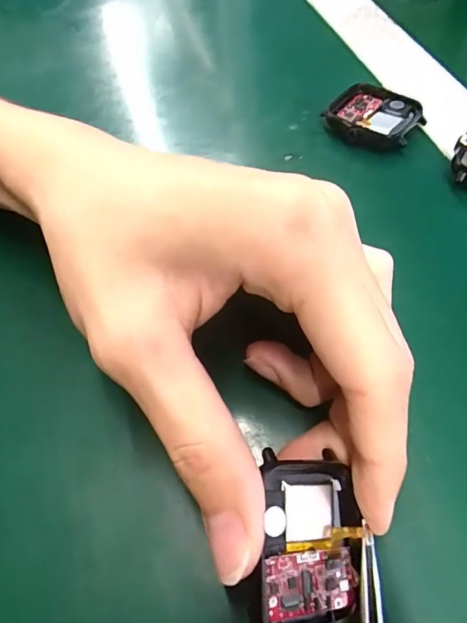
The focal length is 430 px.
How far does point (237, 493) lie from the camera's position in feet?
0.350

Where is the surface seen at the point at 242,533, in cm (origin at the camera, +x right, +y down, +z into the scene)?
(0.2, 5.4, 10.5)

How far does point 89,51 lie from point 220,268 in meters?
0.273

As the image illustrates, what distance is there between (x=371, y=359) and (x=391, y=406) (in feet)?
0.049

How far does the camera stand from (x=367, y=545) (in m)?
0.122

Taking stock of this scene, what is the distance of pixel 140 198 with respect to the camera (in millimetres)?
119

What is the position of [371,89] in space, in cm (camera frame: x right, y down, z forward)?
(7.6, -12.2, 23.9)

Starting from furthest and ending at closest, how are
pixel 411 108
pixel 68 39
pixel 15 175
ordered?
1. pixel 68 39
2. pixel 411 108
3. pixel 15 175

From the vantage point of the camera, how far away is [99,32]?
0.316 m

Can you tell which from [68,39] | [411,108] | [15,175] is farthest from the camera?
[68,39]

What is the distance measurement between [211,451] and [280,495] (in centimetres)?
2.5

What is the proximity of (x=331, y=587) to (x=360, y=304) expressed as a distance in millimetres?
78

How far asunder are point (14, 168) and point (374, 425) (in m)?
0.137

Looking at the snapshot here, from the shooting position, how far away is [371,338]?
105mm

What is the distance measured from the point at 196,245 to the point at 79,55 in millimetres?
270

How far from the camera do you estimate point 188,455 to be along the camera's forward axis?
11.0 cm

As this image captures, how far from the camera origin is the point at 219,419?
0.113 metres

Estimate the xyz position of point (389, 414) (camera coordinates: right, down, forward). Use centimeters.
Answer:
(4.0, 2.6, 11.1)

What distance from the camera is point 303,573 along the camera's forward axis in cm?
11.6

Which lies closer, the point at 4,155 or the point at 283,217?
the point at 283,217

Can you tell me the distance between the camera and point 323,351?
10.9cm

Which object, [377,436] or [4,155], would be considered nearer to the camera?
[377,436]

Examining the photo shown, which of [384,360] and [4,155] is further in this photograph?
[4,155]
